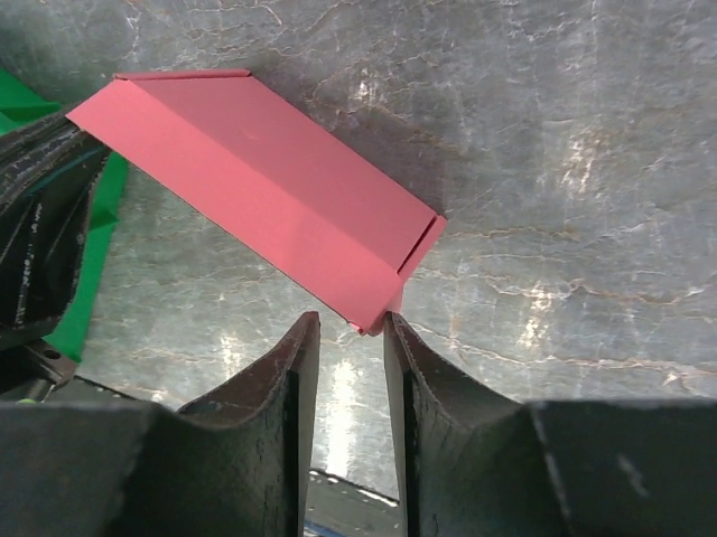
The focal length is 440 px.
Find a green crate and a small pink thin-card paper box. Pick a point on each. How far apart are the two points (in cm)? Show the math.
Green crate: at (24, 106), depth ≈ 23.5 cm
Small pink thin-card paper box: at (210, 133), depth ≈ 15.1 cm
Gap across the image ≈ 13.6 cm
Depth gap = 23.5 - 15.1 = 8.4 cm
Distance = sqrt(gap across the image^2 + depth gap^2) = sqrt(13.6^2 + 8.4^2) = 16.0 cm
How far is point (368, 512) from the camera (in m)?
0.317
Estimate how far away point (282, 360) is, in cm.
10.1
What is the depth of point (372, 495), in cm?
30.8
